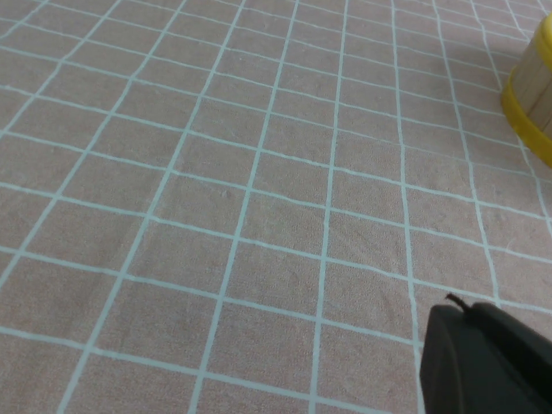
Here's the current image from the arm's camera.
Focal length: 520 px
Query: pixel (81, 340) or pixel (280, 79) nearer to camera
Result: pixel (81, 340)
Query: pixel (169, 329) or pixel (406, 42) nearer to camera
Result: pixel (169, 329)
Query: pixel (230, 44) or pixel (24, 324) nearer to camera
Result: pixel (24, 324)
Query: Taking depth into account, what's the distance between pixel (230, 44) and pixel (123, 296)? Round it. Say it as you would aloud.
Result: eleven inches
